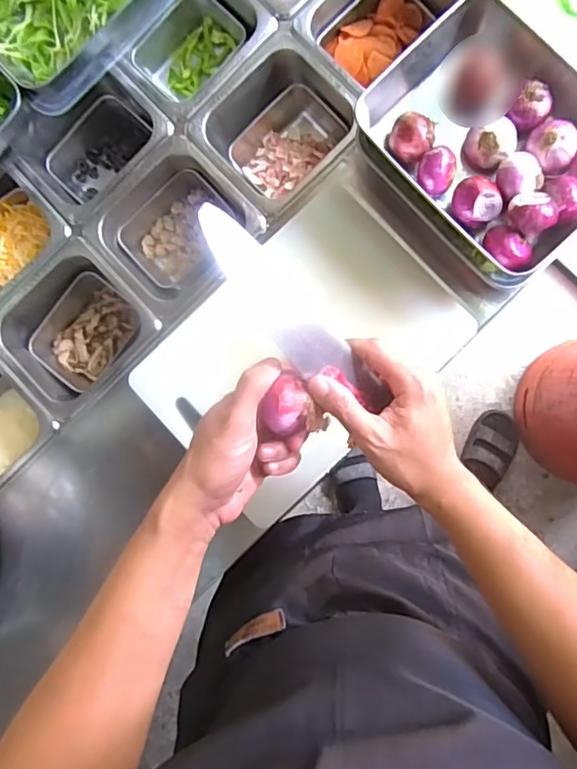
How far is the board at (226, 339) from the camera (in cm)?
64.2
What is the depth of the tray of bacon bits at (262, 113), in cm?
68.9
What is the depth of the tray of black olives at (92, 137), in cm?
71.8
